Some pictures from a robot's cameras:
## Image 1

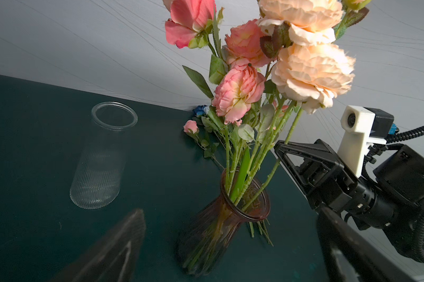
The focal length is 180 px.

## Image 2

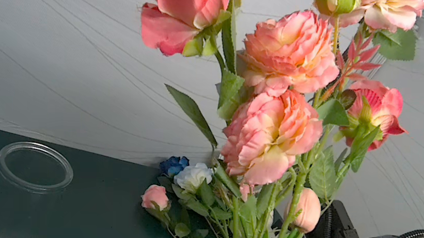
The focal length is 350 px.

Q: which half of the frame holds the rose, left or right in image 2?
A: right
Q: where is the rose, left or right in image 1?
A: right
